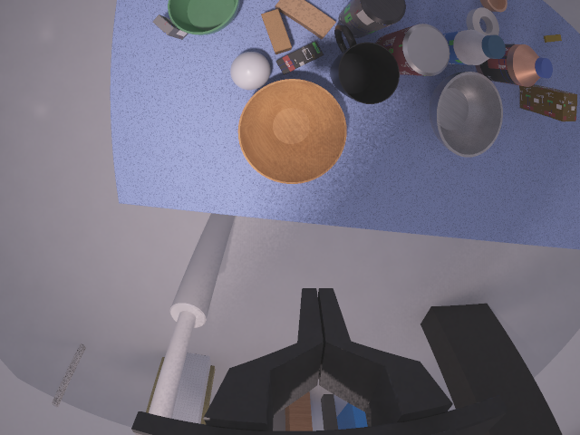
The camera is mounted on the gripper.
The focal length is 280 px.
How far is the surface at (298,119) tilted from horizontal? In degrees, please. 0
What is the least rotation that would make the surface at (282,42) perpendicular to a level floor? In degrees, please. 90
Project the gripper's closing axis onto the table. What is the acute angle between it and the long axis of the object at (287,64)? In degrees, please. 29
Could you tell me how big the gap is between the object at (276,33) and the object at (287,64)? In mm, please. 5
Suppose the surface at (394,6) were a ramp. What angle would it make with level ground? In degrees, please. 0
